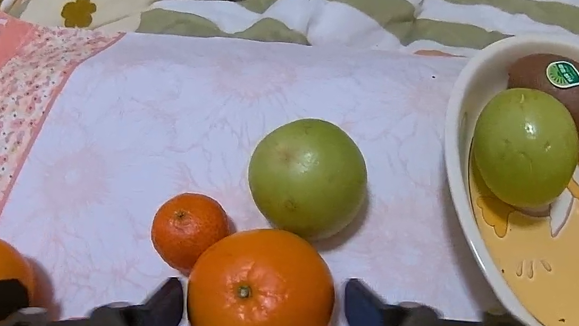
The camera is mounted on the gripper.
Two claims: the small mandarin at x=190, y=237 is to the left of the kiwi, or the small mandarin at x=190, y=237 is to the right of the kiwi, from the camera's view. Which direction appears in the false claim: left or right?
=> right
After a 90-degree clockwise rotation of the image, is the green apple positioned below or above the small mandarin at x=190, y=237?
=> below
Does moving the kiwi to the image centre require increasing its x-coordinate?
=> no
